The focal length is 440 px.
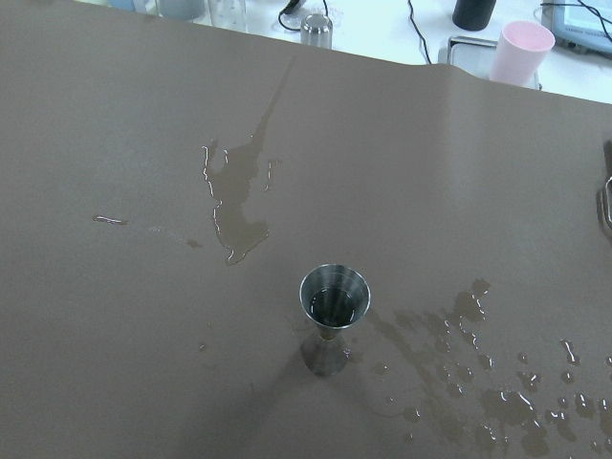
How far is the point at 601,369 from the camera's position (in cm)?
38.6

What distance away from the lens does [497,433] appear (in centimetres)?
35.5

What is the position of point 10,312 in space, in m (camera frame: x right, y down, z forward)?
(-0.273, 0.074, 0.408)

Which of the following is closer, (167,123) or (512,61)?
(167,123)

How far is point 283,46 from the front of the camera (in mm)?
651

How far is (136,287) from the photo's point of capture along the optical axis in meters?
0.425

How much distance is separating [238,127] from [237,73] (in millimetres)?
108

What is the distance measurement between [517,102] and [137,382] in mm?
559

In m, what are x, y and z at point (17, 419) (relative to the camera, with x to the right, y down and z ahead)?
(-0.232, 0.151, 0.355)

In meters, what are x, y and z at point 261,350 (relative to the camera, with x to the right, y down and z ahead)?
(-0.040, 0.104, 0.392)

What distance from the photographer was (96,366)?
15.01 inches

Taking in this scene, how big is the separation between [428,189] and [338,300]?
0.232m

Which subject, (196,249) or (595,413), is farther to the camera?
(196,249)

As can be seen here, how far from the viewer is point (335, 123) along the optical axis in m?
0.559

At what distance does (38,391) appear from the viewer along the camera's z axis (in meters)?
0.368

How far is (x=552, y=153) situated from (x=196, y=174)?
1.388ft

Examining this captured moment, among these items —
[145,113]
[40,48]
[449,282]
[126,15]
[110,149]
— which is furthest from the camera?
[126,15]

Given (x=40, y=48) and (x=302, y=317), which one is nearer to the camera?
(x=302, y=317)

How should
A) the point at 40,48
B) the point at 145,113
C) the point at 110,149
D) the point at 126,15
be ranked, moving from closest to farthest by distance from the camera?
1. the point at 110,149
2. the point at 145,113
3. the point at 40,48
4. the point at 126,15

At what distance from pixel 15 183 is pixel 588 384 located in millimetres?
608

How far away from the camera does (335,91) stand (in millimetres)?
595

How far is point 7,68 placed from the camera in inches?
24.11

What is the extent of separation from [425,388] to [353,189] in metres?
0.223
